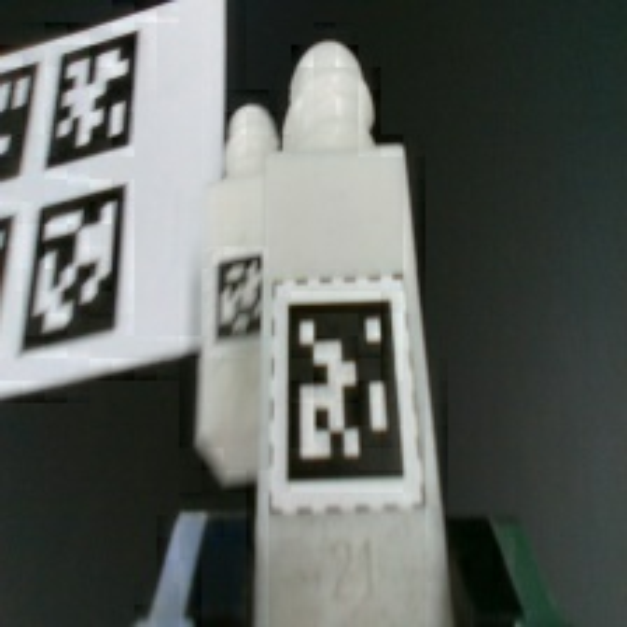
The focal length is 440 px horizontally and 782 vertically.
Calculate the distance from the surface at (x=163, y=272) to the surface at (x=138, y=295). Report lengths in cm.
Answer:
1.2 centimeters
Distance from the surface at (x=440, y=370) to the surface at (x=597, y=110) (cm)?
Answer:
10.0 centimeters
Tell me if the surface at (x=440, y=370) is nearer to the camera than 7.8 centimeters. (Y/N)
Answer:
N
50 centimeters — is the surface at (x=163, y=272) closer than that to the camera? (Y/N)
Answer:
Y
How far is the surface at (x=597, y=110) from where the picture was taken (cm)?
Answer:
19.5 centimeters
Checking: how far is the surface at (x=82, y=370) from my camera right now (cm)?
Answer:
19.5 centimeters
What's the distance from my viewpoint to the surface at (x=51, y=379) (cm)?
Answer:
19.6 centimeters
